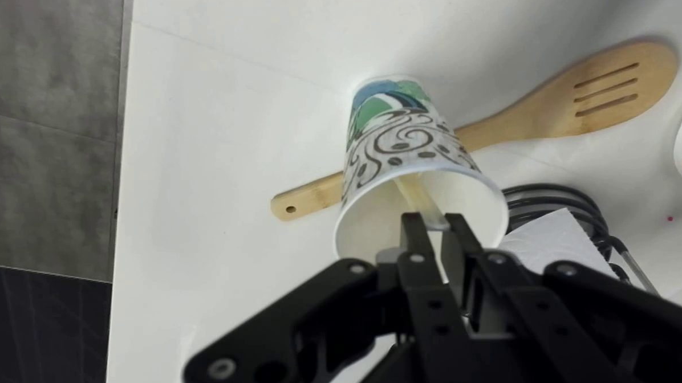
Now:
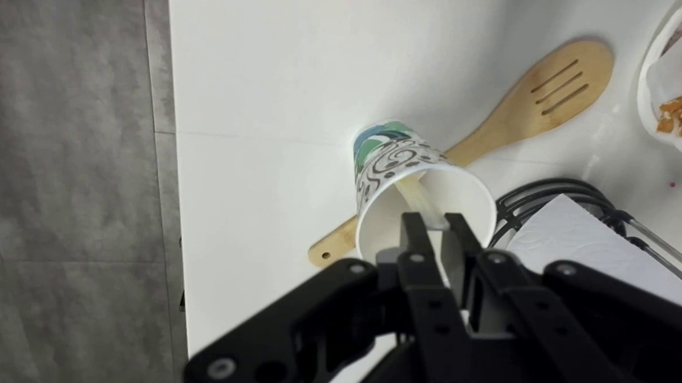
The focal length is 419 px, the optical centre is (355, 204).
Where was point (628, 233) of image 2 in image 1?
[611, 260]
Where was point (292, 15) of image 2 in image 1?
out of view
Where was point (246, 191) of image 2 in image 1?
[211, 117]
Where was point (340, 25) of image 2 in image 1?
out of view
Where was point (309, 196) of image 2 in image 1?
[286, 141]
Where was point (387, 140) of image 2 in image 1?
[398, 107]
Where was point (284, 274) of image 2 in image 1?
[238, 218]
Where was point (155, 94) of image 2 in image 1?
out of view
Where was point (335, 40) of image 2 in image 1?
out of view
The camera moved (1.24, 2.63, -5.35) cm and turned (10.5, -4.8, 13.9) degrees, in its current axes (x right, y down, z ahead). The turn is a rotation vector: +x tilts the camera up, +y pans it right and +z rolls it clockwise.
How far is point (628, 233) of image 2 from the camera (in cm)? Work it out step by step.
Same point in image 1: (611, 260)
Lens distortion: small
Without the rotation = (611, 260) rotated by (-10.5, 4.8, -13.9) degrees = (687, 271)
Parallax in x = 687 - 628 = 59 px
Pixels from centre = 687 - 355 = 332 px
Depth = (focal length * move right - pixels from centre * move ahead) / parallax = (419 * 1.24 - 332 * (-5.35)) / 59 = (519.56 - (-1776.2)) / 59 = 2295.76 / 59 = 38.9 cm
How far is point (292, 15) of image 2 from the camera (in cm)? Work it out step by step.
Same point in image 1: out of view, so can't triangulate
Depth: about 27.9 cm
